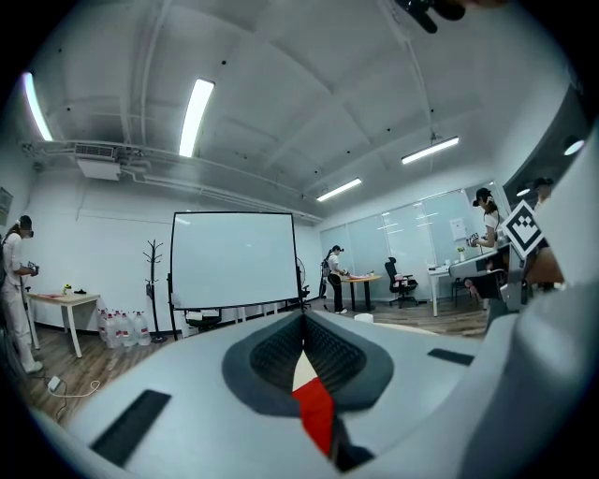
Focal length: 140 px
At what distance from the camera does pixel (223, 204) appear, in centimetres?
308.0

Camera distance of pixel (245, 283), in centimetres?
120.6

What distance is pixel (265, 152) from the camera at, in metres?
2.912

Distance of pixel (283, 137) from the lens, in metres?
2.571

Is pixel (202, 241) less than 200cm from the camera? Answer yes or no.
yes

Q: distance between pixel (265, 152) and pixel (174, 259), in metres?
2.940

